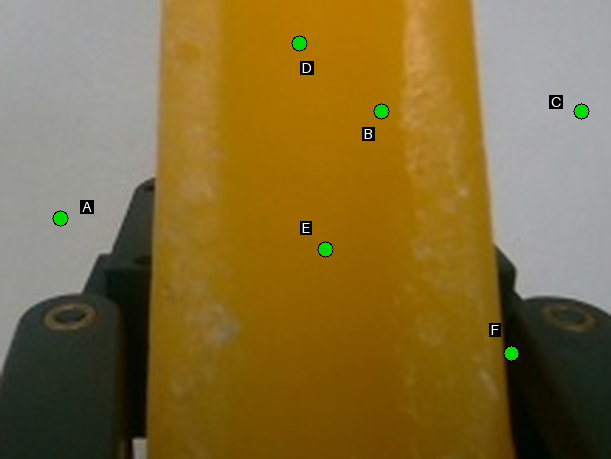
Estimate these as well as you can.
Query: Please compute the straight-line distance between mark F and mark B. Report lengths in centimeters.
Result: ~3.5 centimeters
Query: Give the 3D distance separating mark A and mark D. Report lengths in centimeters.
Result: ~9.8 centimeters
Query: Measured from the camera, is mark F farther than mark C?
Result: no
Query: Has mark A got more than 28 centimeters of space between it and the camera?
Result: no
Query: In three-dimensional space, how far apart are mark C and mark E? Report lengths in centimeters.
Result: ~14.3 centimeters
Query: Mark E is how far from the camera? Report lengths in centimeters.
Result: ~7.1 centimeters
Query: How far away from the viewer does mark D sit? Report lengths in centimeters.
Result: ~7.5 centimeters
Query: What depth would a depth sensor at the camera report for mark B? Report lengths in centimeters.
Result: ~7.5 centimeters
